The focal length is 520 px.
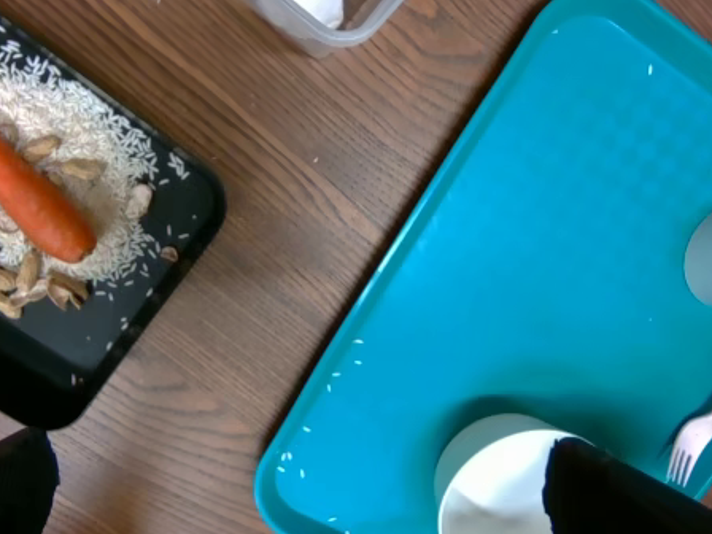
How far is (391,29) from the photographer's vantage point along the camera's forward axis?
0.313 m

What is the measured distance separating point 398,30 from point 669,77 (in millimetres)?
178

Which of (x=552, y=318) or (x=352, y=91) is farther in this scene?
(x=552, y=318)

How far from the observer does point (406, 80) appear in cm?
32.0

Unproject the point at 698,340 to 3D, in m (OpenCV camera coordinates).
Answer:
(0.243, 0.053, 0.391)

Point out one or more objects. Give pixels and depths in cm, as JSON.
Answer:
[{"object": "teal tray", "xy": [539, 226], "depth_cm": 35.2}]

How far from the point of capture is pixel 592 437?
1.287ft

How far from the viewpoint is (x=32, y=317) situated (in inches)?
11.89

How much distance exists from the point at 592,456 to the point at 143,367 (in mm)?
299

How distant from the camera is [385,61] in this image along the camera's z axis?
0.316 meters

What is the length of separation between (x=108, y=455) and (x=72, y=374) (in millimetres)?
63

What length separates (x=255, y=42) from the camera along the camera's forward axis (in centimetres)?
29.9

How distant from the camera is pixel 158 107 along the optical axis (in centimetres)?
29.6

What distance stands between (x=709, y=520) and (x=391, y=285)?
0.275m

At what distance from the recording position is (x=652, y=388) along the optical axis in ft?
1.289

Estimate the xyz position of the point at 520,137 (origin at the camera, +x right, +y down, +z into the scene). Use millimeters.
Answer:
(102, -82, 338)

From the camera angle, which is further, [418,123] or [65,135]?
[418,123]
